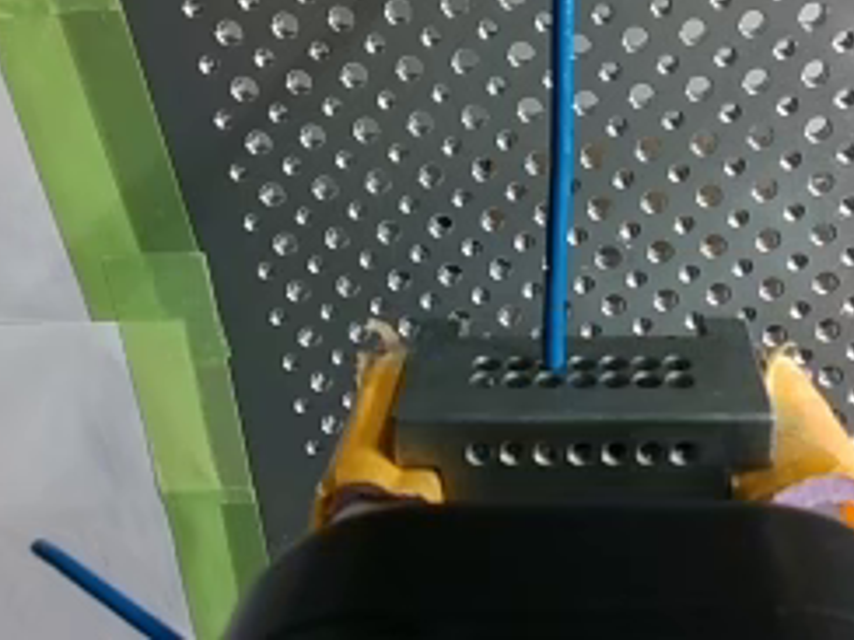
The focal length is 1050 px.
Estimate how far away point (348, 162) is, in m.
0.388
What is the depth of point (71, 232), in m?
0.401
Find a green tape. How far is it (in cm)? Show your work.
Position in the image: (96, 152)
Opposite edges: (58, 222), (175, 186)
Span in pixels = √((175 − 58)² + (222 − 186)²) = 122 px
Physical span ≈ 4.9 cm
Depth = focal length × physical span / span in pixels = 1050 × 4.9 / 122 = 42.2 cm
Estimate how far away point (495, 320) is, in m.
0.408
